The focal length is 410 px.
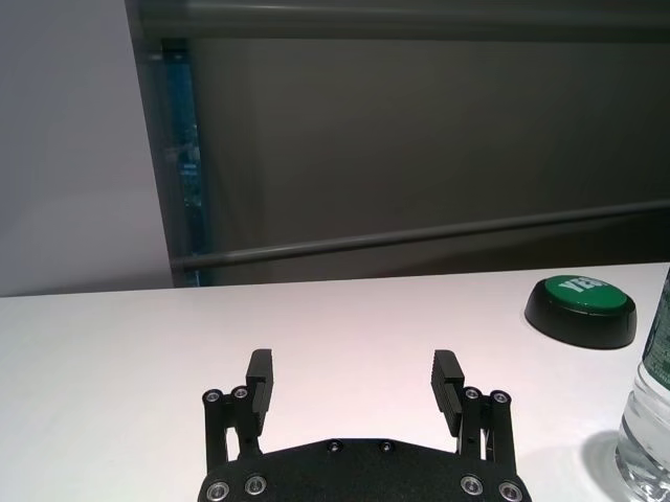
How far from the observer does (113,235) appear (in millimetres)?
466

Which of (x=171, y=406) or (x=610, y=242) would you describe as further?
(x=610, y=242)

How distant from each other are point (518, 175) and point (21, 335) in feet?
3.177

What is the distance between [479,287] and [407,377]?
0.622 ft

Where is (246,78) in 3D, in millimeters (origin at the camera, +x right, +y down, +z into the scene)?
(-161, -326, 776)

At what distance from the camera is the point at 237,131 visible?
0.807 metres

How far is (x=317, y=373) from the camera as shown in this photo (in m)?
0.319

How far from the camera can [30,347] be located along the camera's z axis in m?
0.363

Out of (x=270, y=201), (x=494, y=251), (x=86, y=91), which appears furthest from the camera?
(x=494, y=251)

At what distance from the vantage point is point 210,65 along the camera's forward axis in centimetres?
75.8

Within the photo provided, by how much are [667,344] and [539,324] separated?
0.554ft

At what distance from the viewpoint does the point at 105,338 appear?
37.5 cm

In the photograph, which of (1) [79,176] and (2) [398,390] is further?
(1) [79,176]

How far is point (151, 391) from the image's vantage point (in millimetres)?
303

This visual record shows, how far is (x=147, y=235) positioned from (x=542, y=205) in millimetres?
910

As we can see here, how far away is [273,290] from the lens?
1.519ft

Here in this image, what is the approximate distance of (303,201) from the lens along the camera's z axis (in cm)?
88.1

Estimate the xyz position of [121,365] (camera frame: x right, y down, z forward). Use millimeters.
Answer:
(-172, 94, 334)

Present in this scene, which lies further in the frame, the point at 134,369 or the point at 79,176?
the point at 79,176

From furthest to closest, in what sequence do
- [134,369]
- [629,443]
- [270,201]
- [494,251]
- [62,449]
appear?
[494,251] > [270,201] > [134,369] > [62,449] > [629,443]

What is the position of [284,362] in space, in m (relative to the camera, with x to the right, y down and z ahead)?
(-0.038, 0.091, 0.335)

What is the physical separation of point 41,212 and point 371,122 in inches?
24.15

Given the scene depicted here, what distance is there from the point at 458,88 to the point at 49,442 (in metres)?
0.883
